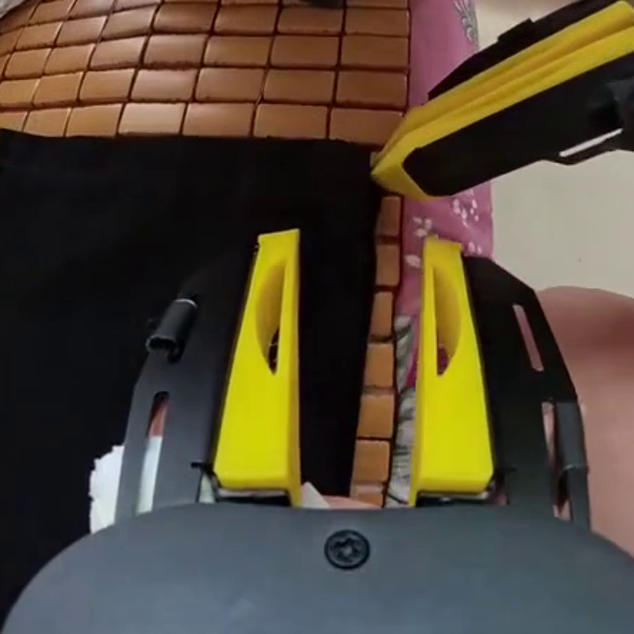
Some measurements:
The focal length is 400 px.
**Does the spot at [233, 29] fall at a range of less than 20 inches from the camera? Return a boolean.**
true

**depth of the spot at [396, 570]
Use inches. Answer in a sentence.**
The z-distance from the camera to the spot at [396, 570] is 2.0 inches.

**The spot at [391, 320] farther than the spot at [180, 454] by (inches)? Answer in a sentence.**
Along the optical axis, the spot at [391, 320] is offset behind the spot at [180, 454] by 6.1 inches.

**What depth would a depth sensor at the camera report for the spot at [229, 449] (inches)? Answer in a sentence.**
The spot at [229, 449] sits 2.9 inches from the camera.

